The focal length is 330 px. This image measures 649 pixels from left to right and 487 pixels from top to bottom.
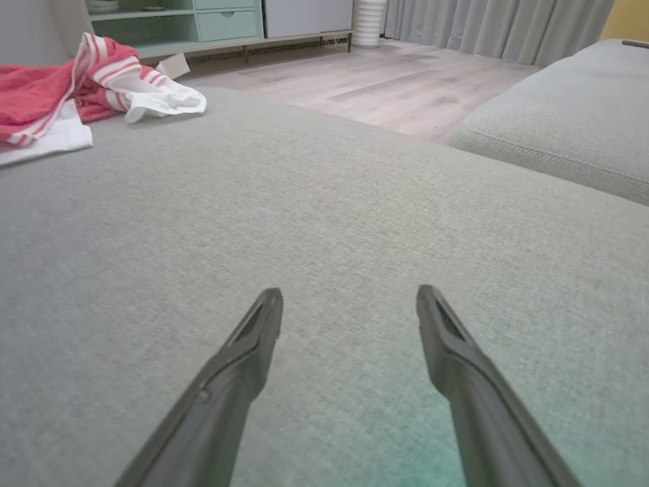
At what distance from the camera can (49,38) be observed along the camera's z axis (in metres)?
1.80

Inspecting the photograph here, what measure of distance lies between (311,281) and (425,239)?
0.243 feet

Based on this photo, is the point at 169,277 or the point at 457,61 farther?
the point at 457,61

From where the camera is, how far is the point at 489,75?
2518 mm

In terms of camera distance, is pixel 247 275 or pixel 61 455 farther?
pixel 247 275

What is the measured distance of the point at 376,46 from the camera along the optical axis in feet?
10.84

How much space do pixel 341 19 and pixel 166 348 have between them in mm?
3180

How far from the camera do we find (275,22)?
2284 millimetres

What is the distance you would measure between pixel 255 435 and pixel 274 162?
0.703ft

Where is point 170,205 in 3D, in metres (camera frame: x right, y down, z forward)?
(-0.103, -0.025, 0.232)

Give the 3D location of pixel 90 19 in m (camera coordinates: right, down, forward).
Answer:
(-1.069, -1.026, 1.613)

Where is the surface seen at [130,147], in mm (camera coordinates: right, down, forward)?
(-172, -85, 311)

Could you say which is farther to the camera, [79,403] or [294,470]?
[79,403]

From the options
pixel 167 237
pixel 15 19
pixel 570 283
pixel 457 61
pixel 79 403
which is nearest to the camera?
pixel 79 403

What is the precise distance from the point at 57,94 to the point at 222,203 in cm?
28.0

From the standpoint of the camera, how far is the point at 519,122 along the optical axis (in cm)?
50.5

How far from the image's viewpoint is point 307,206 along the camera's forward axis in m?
0.23

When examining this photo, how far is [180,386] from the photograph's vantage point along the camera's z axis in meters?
0.13

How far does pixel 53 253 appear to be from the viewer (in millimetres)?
200

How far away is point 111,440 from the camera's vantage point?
11.9 centimetres

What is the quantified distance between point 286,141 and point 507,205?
0.657 ft

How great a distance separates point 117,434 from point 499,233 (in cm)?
21.8

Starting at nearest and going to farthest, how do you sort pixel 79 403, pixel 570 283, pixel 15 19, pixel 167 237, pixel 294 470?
pixel 294 470 < pixel 79 403 < pixel 570 283 < pixel 167 237 < pixel 15 19
